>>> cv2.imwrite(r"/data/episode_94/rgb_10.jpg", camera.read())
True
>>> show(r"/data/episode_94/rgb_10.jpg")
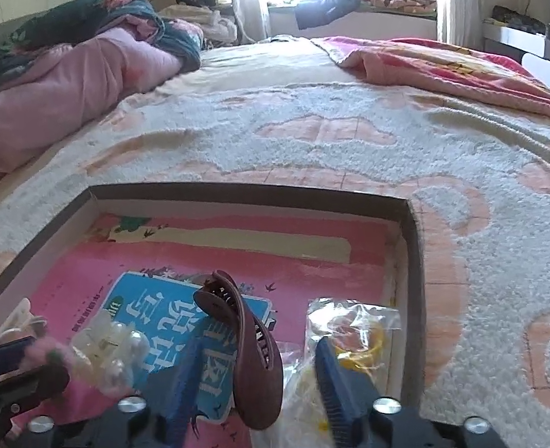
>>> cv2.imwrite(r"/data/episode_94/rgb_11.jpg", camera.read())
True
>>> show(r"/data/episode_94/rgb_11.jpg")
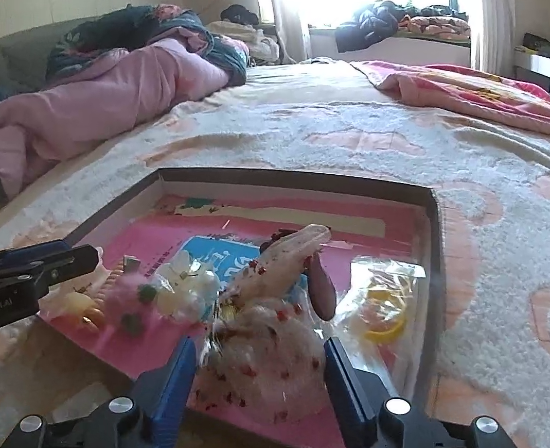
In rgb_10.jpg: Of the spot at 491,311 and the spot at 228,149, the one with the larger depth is the spot at 228,149.
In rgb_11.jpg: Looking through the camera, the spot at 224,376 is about 11.8 centimetres away.
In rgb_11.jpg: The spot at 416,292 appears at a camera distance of 17.9 centimetres.
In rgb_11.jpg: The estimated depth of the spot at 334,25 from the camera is 237.6 centimetres.
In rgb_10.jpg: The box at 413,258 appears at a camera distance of 16.9 centimetres.
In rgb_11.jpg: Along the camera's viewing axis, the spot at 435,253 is 18.7 centimetres out.
